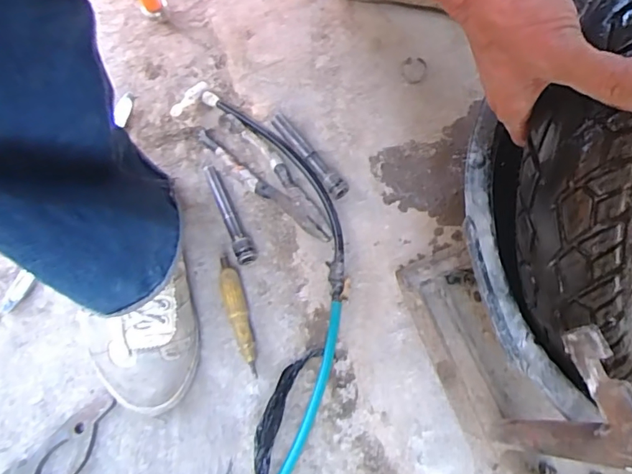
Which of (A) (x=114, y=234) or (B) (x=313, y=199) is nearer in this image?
(A) (x=114, y=234)

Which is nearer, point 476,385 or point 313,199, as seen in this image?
point 476,385

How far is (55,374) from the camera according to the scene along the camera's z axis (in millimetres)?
526

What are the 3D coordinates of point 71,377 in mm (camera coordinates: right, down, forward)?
(-255, 148, 526)

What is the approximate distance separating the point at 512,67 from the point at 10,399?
0.561 metres

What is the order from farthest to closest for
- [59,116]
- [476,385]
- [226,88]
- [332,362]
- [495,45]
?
[226,88] → [332,362] → [476,385] → [495,45] → [59,116]

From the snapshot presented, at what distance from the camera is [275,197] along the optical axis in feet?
1.889

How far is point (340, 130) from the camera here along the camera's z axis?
611 mm

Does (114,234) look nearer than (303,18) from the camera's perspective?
Yes

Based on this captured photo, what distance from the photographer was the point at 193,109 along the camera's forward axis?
64.0 cm

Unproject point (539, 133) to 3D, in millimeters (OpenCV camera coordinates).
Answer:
(144, -67, 312)

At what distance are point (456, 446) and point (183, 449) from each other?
0.900 feet

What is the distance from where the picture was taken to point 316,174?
0.578 metres

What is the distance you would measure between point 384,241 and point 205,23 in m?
0.396

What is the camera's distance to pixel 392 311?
530 millimetres

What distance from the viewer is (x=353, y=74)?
636 millimetres

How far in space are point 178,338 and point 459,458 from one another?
304 millimetres

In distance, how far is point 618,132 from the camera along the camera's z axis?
0.905 feet

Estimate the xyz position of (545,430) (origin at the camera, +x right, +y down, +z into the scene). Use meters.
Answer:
(0.166, 0.139, 0.349)

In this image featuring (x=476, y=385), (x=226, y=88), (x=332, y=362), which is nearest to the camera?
(x=476, y=385)

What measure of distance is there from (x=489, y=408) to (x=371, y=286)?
16.9cm

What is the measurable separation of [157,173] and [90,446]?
0.286 m

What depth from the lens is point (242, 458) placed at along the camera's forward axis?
49.6 cm
